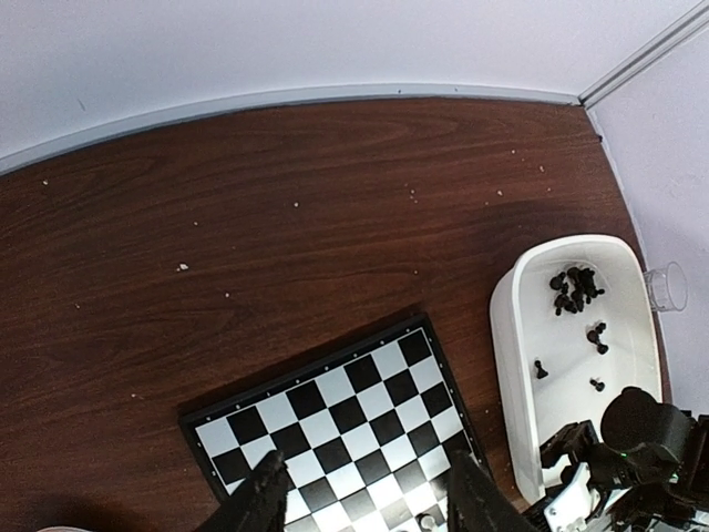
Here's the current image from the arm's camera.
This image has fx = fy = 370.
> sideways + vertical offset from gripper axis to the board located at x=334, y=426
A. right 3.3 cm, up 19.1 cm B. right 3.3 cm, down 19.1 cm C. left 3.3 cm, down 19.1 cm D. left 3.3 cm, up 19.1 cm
C
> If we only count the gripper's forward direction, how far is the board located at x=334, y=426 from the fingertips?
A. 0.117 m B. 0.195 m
B
